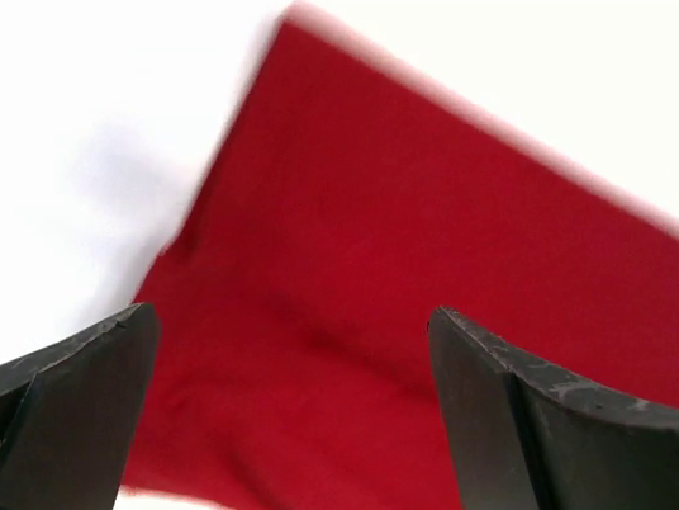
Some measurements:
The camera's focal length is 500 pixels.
**Question:** In the direction the fingers point, how far is the red cloth located at column 356, row 208 ahead of the jaws? Answer in millimetres. Digits only.
**Answer:** 92

**Question:** What is the lateral distance, with direction, from the gripper tips to the red cloth located at column 356, row 208? Answer in millimetres. Digits only. Positive means left.
**Answer:** -28

